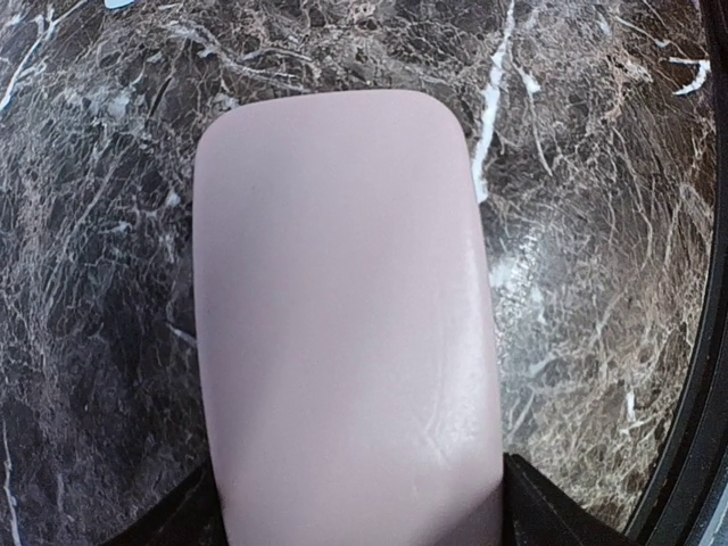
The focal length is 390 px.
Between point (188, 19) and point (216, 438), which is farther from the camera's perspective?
point (188, 19)

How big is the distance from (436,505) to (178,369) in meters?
0.085

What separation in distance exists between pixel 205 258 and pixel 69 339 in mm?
80

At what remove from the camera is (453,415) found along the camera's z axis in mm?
75

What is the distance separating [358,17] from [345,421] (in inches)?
5.44

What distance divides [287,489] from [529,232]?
4.00 inches

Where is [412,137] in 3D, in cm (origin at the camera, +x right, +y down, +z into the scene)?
(1.4, -3.2, 8.7)

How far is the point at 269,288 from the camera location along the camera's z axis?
3.11 inches

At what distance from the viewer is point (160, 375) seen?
111mm

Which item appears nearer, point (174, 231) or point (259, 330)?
point (259, 330)

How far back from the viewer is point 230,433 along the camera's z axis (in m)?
0.073

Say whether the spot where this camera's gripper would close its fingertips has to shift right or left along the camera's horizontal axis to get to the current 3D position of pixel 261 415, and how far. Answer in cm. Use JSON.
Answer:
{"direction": "left", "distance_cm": 2.1}

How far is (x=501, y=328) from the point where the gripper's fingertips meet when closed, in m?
0.060

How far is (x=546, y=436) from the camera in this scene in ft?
0.355

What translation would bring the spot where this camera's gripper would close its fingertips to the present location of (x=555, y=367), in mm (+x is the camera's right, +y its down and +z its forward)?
(62, -24, 19)

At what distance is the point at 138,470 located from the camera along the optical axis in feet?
0.349

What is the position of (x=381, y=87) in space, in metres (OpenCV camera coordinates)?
(0.009, -0.064, 0.123)

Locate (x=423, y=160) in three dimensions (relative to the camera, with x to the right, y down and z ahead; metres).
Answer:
(0.016, -0.026, 0.085)

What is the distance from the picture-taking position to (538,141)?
0.121 m

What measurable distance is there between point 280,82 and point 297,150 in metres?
0.056

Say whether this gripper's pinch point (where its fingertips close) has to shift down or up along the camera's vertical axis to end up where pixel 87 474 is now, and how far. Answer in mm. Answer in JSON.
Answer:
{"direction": "down", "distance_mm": 19}

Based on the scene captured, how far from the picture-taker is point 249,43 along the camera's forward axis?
126 mm

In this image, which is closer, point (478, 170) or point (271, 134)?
point (271, 134)

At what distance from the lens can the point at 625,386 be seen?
4.33 inches

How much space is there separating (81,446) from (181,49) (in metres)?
0.154
